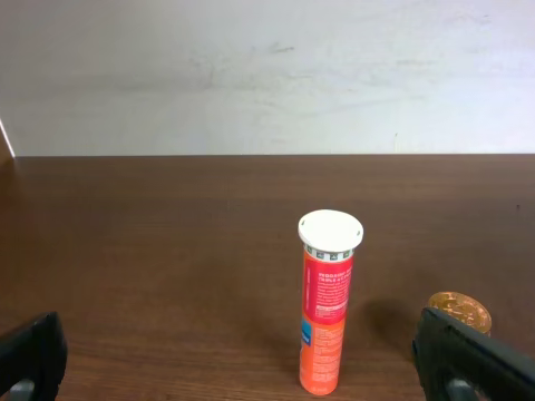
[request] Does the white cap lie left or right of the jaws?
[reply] For the white cap, it's right.
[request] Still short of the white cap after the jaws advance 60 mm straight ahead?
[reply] Yes
